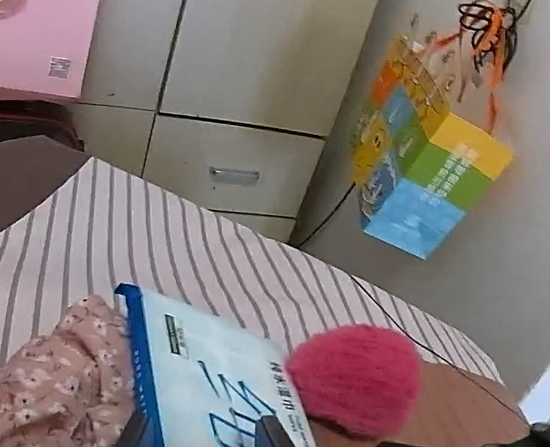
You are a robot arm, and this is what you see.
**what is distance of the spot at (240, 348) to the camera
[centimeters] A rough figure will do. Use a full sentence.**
The depth of the spot at (240, 348) is 22 cm.

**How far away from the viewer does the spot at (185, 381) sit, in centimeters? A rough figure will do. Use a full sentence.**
From the lens, the spot at (185, 381) is about 18 cm away.

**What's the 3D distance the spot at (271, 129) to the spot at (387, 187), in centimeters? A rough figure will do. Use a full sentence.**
The direct distance between the spot at (271, 129) and the spot at (387, 187) works out to 41 cm.

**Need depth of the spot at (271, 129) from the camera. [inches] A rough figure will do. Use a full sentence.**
The z-distance from the camera to the spot at (271, 129) is 41 in.

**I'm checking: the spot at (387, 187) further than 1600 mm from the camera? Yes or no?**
No.

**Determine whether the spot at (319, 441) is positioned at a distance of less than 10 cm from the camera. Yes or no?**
No.

